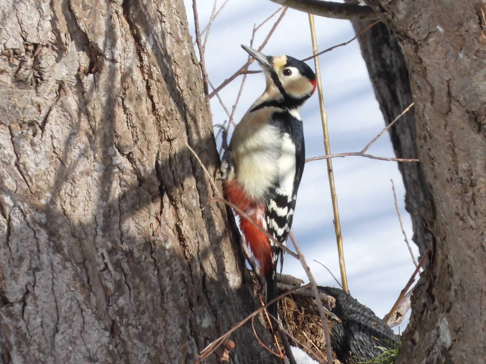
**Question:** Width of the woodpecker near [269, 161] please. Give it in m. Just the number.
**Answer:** 0.064

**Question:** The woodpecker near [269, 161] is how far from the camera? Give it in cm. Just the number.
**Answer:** 62.5

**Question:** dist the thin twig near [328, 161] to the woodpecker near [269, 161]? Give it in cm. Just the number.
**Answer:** 4.7

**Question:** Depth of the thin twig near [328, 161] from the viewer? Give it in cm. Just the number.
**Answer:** 61.7

